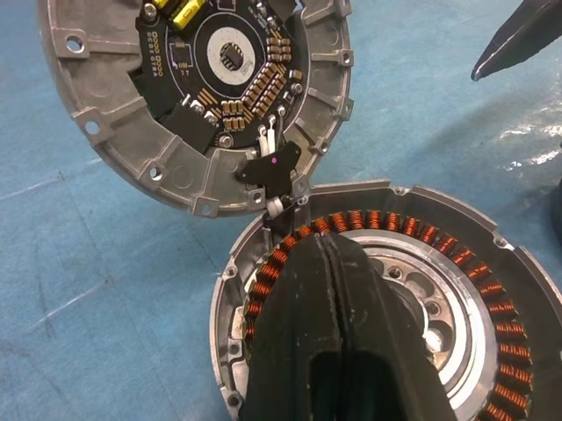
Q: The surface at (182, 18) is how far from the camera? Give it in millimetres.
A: approximately 92mm
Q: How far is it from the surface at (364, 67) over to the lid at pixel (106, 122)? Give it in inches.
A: approximately 7.6in
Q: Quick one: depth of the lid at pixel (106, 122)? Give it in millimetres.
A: approximately 80mm
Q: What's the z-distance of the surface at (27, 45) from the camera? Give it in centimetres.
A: approximately 25.8cm
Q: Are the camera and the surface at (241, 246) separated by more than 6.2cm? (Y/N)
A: Y
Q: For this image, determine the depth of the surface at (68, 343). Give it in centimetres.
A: approximately 12.5cm
